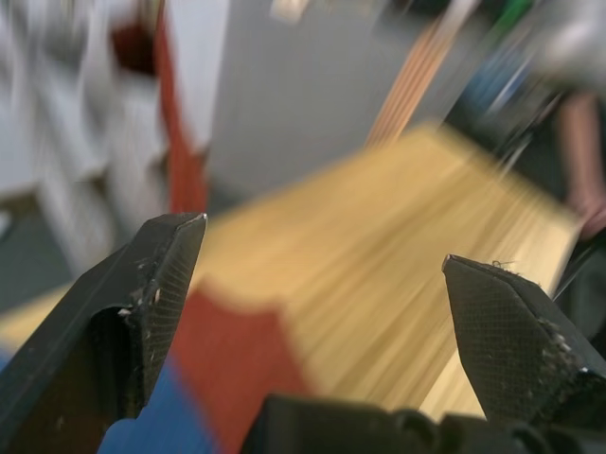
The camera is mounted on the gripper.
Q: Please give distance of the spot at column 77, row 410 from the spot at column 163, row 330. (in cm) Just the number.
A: 1.9
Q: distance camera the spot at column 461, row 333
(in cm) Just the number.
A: 9.6
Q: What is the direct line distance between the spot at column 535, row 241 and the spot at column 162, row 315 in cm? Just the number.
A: 37.4
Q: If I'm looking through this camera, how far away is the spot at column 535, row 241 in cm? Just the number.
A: 35.0
